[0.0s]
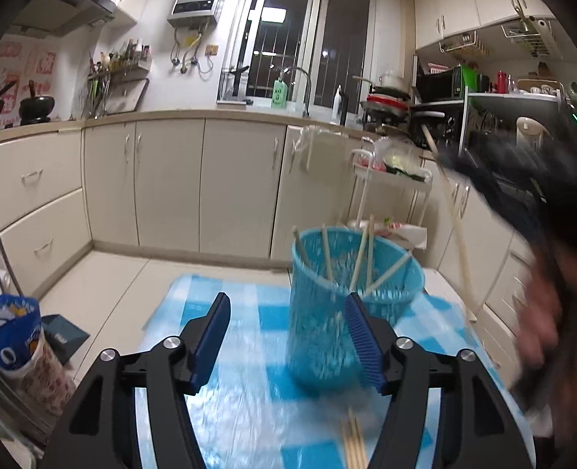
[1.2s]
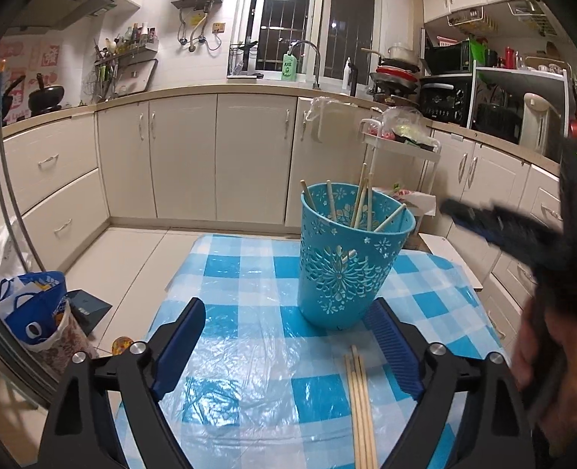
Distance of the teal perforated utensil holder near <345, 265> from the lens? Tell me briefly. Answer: 8.7 inches or so.
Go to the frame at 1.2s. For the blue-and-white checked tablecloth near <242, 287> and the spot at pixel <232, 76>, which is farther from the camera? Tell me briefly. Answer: the spot at pixel <232, 76>
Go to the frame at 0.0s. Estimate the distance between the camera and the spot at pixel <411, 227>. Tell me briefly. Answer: Close to 35.1 inches.
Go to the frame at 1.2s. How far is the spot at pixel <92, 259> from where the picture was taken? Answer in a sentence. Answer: The spot at pixel <92, 259> sits about 35.9 inches away.
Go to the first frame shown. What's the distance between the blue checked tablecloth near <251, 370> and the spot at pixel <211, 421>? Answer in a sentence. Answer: It comes to 3.3 inches.
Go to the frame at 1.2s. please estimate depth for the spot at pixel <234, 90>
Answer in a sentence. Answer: I'd estimate 35.8 inches.
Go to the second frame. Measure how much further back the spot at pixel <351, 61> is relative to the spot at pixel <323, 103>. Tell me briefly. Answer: Close to 19.5 inches.
